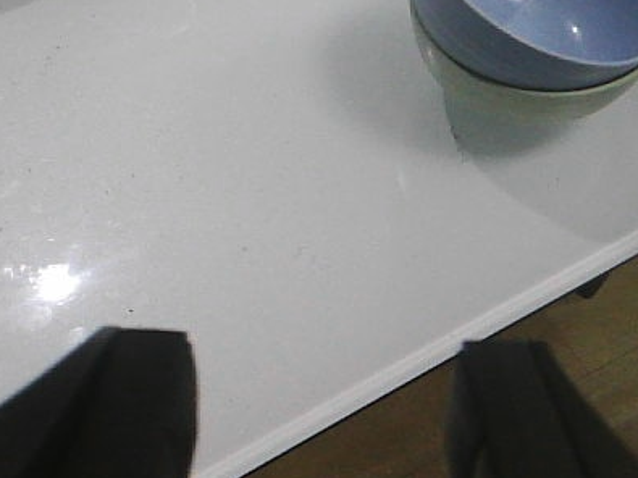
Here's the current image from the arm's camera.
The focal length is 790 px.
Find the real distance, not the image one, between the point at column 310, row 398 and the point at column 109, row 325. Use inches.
approx 4.1in
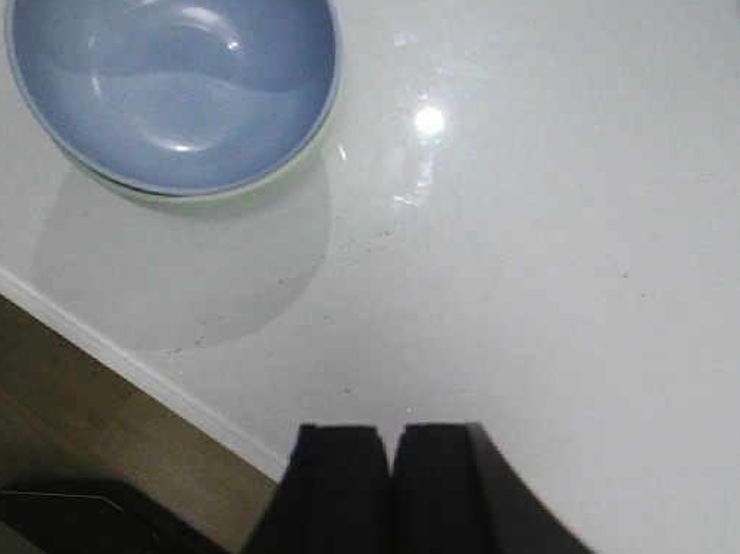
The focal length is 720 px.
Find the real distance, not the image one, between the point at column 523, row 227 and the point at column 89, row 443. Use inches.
approx 33.7in
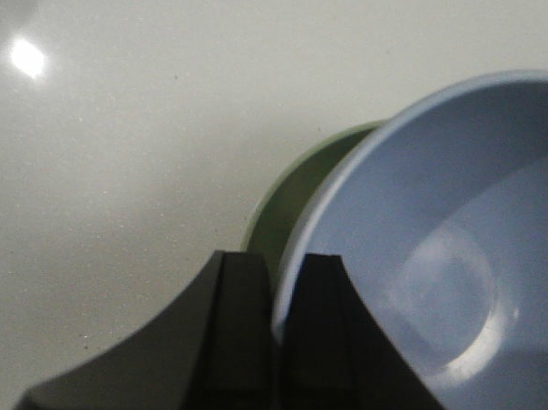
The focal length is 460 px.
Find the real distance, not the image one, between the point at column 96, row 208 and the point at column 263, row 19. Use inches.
approx 5.0in
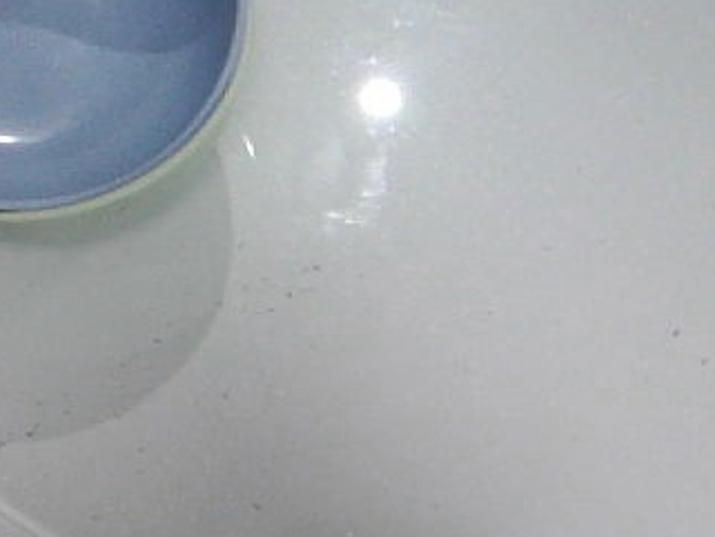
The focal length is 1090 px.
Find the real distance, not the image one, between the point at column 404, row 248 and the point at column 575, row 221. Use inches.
approx 2.3in
